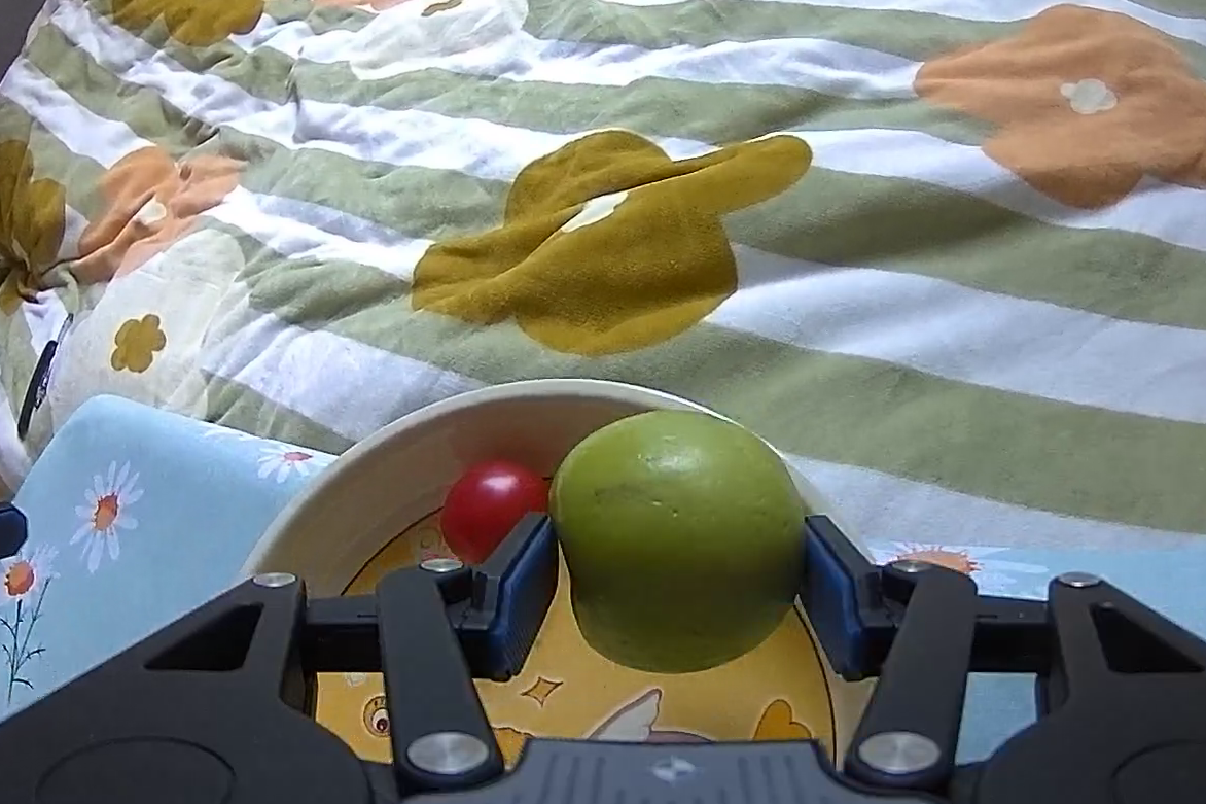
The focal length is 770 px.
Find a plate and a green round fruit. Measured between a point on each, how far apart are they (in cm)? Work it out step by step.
Plate: at (323, 499), depth ≈ 21.6 cm
Green round fruit: at (678, 535), depth ≈ 11.7 cm
Offset in the image plane ≈ 10.9 cm
Depth offset = 21.6 - 11.7 = 9.9 cm
Total distance = sqrt(offset in the image plane^2 + depth offset^2) = sqrt(10.9^2 + 9.9^2) = 14.7 cm
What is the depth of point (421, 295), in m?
0.562
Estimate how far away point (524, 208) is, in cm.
61.1
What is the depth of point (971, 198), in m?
0.485
